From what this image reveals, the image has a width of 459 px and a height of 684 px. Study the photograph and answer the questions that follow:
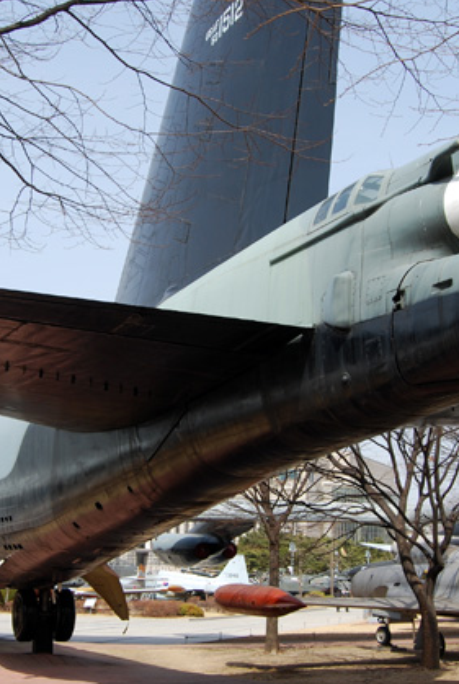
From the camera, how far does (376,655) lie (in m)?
19.6

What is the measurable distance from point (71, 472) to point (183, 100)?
3942 millimetres

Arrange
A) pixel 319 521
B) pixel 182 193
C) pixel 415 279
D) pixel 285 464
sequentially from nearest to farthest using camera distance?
pixel 415 279 → pixel 285 464 → pixel 182 193 → pixel 319 521

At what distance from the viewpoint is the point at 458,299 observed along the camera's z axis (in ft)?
20.1

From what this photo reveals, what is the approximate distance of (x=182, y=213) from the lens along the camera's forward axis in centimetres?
1023

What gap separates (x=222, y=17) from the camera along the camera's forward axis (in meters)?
10.1

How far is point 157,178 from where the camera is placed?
977cm

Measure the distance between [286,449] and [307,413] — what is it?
0.66 metres

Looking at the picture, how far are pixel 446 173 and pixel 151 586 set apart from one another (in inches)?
1884

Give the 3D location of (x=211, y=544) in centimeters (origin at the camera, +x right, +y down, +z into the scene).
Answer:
(-28, 311, 1585)

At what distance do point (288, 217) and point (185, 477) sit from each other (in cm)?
251

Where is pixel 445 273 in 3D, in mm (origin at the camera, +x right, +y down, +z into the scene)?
(1281, -408, 6226)

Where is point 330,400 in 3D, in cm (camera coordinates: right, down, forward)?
(69, 40, 712)

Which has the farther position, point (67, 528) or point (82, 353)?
point (67, 528)

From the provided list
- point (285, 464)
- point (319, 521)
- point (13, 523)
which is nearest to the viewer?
point (285, 464)

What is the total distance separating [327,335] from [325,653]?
46.4 ft

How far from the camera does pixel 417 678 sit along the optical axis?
14846mm

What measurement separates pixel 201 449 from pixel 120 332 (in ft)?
5.91

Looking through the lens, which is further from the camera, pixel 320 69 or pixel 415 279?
pixel 320 69

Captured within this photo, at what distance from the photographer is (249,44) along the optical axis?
970 centimetres

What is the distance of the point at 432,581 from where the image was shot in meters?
16.7

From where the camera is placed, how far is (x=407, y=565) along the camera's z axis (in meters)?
16.9

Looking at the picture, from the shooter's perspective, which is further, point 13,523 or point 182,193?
point 13,523
